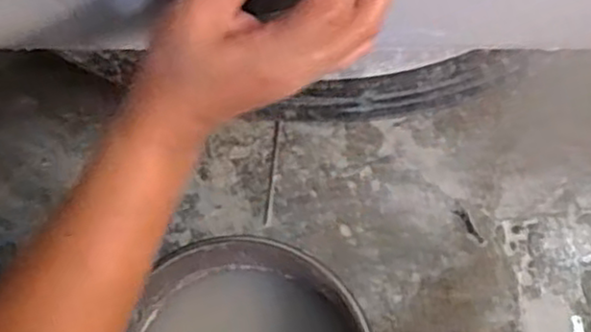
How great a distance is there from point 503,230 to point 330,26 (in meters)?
0.55

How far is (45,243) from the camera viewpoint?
404 mm

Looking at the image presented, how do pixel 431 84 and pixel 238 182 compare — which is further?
pixel 238 182

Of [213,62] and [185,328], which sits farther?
[185,328]

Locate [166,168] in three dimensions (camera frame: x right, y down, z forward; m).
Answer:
(-0.074, 0.001, 0.409)

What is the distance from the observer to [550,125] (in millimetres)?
875

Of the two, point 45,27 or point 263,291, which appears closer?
point 45,27

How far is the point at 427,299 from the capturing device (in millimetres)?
821

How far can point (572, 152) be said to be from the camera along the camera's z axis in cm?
86.0

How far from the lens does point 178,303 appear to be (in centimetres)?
66.0

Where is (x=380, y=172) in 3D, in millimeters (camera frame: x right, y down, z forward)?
(103, 8, 880)

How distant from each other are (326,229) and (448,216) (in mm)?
145

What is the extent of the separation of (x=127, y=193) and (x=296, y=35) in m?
0.13

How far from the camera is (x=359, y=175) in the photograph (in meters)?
0.88

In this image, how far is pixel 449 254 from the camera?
837 mm

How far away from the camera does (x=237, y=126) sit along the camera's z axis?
0.91 metres

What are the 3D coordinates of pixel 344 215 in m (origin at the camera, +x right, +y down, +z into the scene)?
(0.058, 0.059, 0.858)

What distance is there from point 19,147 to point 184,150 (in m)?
0.59

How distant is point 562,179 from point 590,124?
7.9 cm

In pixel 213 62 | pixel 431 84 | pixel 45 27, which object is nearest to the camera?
pixel 213 62

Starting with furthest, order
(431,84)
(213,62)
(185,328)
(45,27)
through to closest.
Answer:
1. (431,84)
2. (185,328)
3. (45,27)
4. (213,62)

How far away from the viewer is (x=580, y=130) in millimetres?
868

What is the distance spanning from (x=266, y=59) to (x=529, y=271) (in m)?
0.56
